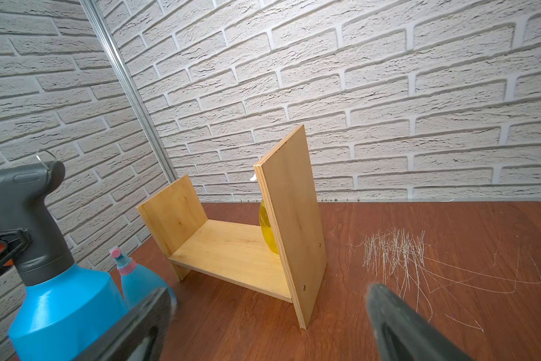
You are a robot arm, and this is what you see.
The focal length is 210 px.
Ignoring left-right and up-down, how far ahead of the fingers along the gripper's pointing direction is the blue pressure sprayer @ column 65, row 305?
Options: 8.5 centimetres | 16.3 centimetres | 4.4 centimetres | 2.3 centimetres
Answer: 8.5 centimetres
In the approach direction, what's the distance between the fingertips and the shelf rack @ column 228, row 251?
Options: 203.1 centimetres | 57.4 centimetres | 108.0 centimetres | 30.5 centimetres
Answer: 30.5 centimetres
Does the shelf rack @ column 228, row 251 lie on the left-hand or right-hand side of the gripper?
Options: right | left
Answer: left
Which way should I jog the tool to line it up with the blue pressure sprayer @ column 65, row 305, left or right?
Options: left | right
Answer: left
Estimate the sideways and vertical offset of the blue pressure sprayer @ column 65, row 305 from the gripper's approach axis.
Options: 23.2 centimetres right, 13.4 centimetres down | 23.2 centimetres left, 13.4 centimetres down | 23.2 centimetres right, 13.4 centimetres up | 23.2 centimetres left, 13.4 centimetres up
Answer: 23.2 centimetres left, 13.4 centimetres down
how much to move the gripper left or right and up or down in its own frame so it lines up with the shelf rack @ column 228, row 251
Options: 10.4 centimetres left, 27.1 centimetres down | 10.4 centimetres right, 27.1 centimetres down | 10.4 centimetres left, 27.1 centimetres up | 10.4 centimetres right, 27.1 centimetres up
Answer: 10.4 centimetres left, 27.1 centimetres down
